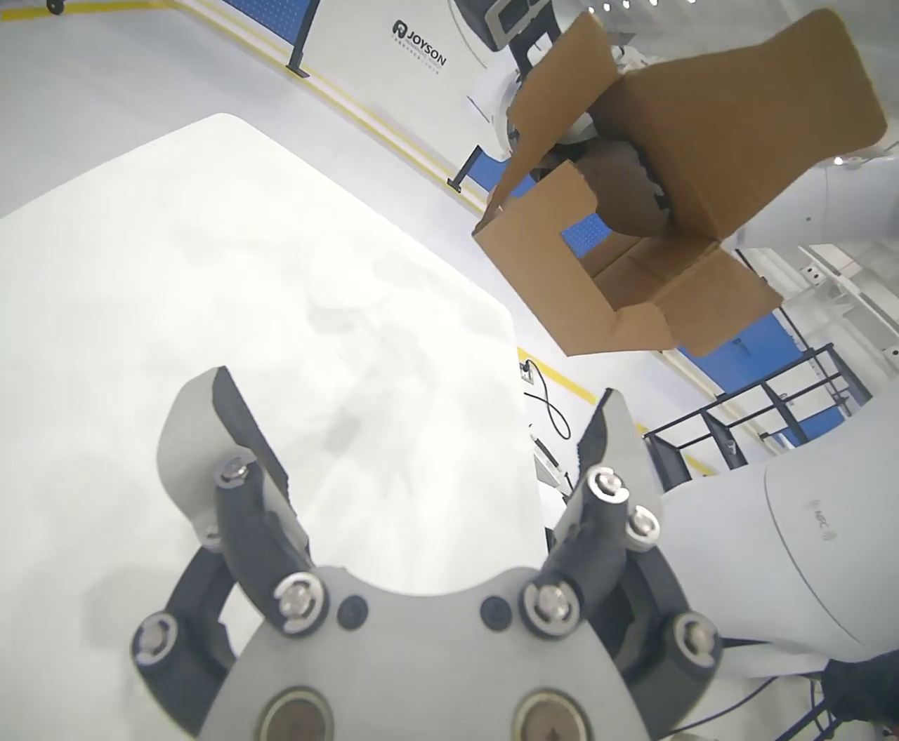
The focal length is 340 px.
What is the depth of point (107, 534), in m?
0.182
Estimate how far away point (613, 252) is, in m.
0.217
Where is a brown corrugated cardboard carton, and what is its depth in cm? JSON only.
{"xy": [725, 130], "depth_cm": 9.9}
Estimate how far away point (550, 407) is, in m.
1.780
